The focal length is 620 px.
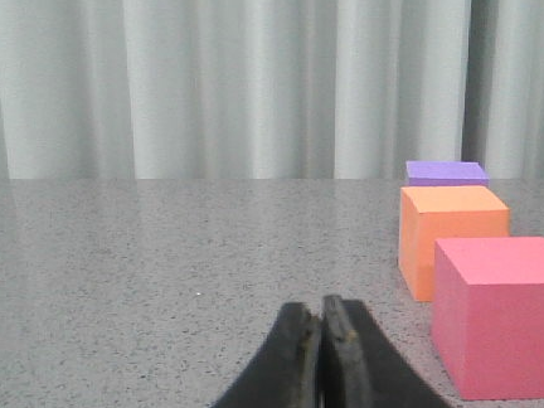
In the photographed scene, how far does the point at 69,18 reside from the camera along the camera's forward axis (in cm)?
71.4

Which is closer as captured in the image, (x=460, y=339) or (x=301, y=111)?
(x=460, y=339)

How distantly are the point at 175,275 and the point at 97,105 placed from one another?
367 mm

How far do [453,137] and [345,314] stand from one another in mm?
625

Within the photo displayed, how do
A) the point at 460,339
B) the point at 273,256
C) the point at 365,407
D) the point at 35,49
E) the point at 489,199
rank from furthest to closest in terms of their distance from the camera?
the point at 35,49 > the point at 273,256 > the point at 489,199 > the point at 460,339 > the point at 365,407

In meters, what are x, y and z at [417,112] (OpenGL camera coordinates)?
(0.169, 0.106, -0.706)

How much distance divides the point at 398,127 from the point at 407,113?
0.02 meters

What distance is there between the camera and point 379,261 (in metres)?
0.46

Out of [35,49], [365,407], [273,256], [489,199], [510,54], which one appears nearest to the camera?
[365,407]

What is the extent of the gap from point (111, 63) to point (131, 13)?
7.3cm

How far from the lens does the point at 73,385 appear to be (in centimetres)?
32.0

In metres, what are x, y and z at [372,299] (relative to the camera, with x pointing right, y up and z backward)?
(0.066, -0.062, -0.401)

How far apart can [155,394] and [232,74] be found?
46.6 centimetres

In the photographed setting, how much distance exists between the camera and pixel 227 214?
587mm

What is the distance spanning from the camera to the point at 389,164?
2.381 ft

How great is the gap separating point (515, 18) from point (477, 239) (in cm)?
41.8

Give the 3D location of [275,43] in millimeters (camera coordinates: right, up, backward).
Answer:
(4, 176, -680)

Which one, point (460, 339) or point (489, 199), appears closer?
point (460, 339)

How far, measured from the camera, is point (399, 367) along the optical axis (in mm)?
85

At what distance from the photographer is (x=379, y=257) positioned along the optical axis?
1.544 feet

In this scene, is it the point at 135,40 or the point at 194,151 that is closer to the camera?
the point at 135,40

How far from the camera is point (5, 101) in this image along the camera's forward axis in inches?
27.82

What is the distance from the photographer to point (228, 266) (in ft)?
1.52
